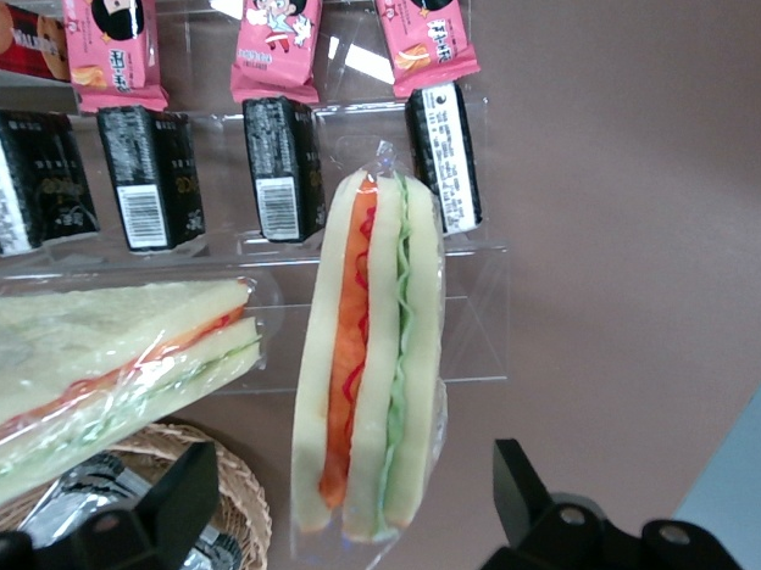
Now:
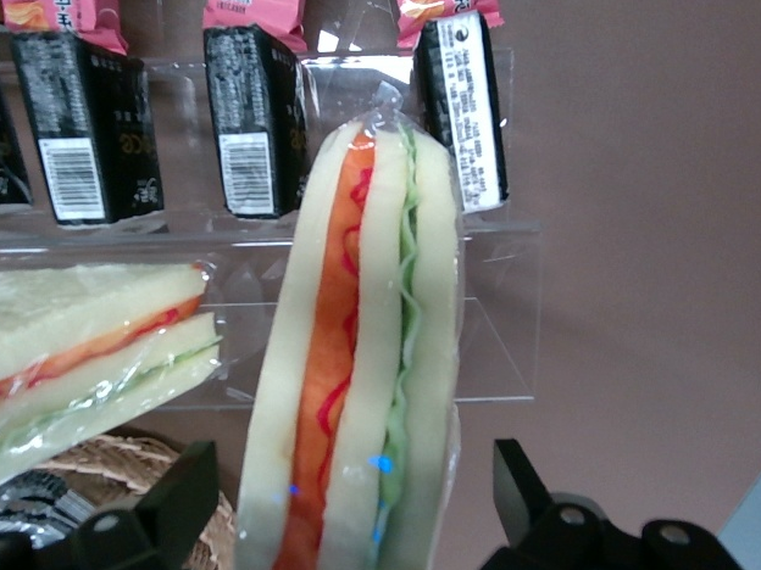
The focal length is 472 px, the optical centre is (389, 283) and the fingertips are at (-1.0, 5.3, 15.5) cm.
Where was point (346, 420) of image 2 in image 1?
[363, 390]
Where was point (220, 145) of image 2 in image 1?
[256, 187]
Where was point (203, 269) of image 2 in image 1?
[247, 284]
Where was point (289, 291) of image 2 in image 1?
[319, 301]
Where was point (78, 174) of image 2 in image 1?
[147, 212]
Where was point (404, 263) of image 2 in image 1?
[400, 279]
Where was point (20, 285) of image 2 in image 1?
[111, 300]
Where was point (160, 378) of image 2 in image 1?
[216, 368]
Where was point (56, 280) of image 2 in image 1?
[137, 296]
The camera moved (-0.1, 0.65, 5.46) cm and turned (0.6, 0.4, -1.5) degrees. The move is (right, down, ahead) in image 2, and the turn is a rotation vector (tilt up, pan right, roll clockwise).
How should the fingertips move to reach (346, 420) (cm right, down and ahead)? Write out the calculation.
In image 1: (363, 390)
Lens distortion: small
With the camera's turn undone = (363, 390) rotated by (-0.6, -0.4, 1.5) degrees = (357, 394)
Parallax in y = 394 - 420 = -26 px
Pixels from centre = 394 - 283 = 111 px
Depth = (focal length × move down - pixels from centre × move ahead) / parallax = (472 × 0.65 - 111 × 5.46) / (-26) = (306.8 - 606.06) / (-26) = -299.26 / (-26) = 11.5 cm
Right of the camera = (x - centre x) × depth / focal length = (346 - 389) × 11.5 / 472 = -1.0 cm
Down from the camera = (y - centre y) × depth / focal length = (420 - 283) × 11.5 / 472 = 3.3 cm
Offset = (right, down, depth) - fingertips = (-1.0, 3.3, 11.5) - (-1.0, 5.3, 15.5) = (0.0, -2.0, -4.0) cm
Between the fingers? no
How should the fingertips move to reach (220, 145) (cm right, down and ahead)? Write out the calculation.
In image 1: (256, 187)
Lens distortion: small
With the camera's turn undone = (256, 187) rotated by (-0.6, -0.4, 1.5) degrees = (255, 188)
Parallax in y = 188 - 145 = 43 px
Pixels from centre = 188 - 283 = -95 px
Depth = (focal length × move down - pixels from centre × move ahead) / parallax = (472 × 0.65 - (-95) × 5.46) / 43 = (306.8 - (-518.7)) / 43 = 825.5 / 43 = 19.2 cm
Right of the camera = (x - centre x) × depth / focal length = (220 - 389) × 19.2 / 472 = -6.9 cm
Down from the camera = (y - centre y) × depth / focal length = (145 - 283) × 19.2 / 472 = -5.6 cm
Offset = (right, down, depth) - fingertips = (-6.9, -5.6, 19.2) - (-1.0, 5.3, 15.5) = (-5.9, -10.9, 3.7) cm
Between the fingers? no
